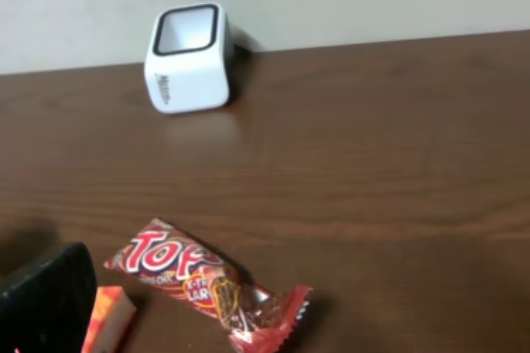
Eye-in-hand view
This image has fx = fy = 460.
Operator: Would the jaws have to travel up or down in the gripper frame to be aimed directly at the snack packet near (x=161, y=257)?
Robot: Down.
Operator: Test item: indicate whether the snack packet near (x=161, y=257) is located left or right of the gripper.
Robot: Left.
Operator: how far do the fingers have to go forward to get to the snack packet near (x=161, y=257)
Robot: 153mm.
